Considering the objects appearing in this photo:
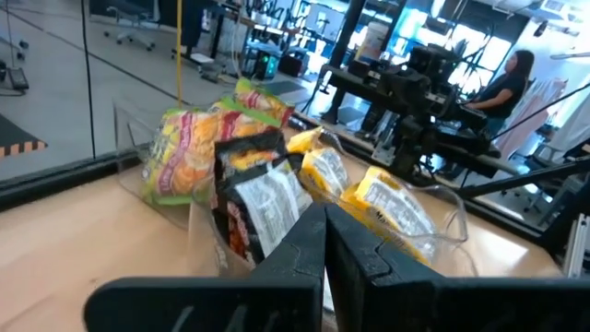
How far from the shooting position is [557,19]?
3634 mm

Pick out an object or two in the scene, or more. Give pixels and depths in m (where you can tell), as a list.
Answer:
- person [512, 83]
- bins [210, 238]: 0.281 m

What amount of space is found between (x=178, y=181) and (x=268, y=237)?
0.148 metres

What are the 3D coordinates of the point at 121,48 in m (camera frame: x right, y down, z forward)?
(-2.158, -1.472, 3.620)

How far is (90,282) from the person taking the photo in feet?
0.825

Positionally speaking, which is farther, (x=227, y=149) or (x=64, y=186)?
(x=64, y=186)

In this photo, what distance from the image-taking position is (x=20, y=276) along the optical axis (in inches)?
9.33

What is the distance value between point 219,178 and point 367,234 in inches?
7.94

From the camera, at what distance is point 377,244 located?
0.234 feet

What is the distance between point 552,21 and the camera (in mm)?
3652

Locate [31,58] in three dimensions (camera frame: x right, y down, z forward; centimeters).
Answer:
(-234.9, -97.3, 261.2)

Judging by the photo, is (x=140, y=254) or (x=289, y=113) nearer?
(x=140, y=254)

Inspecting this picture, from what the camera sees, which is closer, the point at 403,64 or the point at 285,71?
the point at 403,64

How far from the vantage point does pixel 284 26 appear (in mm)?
3844

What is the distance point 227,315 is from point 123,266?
0.968 feet

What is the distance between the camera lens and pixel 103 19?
3909 mm

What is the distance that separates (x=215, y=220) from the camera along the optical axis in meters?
0.275

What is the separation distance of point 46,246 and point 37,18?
15.308ft
